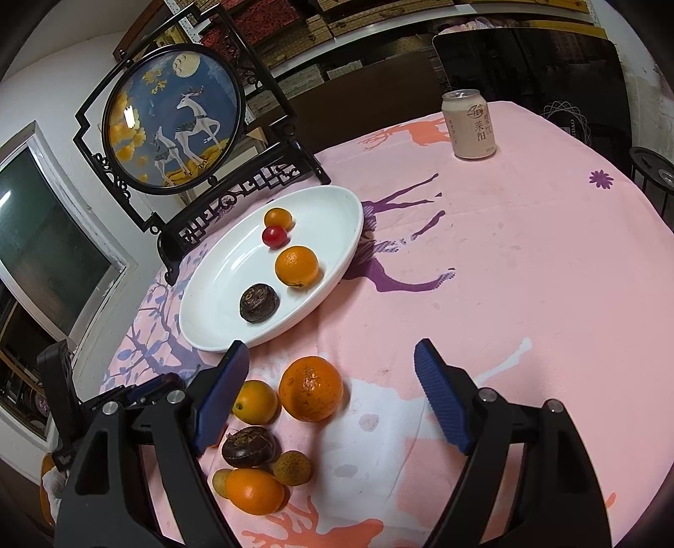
What's the depth of the large orange near x=310, y=394 in this frame (inches)?
Answer: 5.7
How far back from the lens is the white plate near x=319, y=202 (inches)?
Answer: 13.2
Is the spot at x=246, y=137 in front of the drink can near x=468, y=124, as seen from the camera? True or false?
Answer: False.
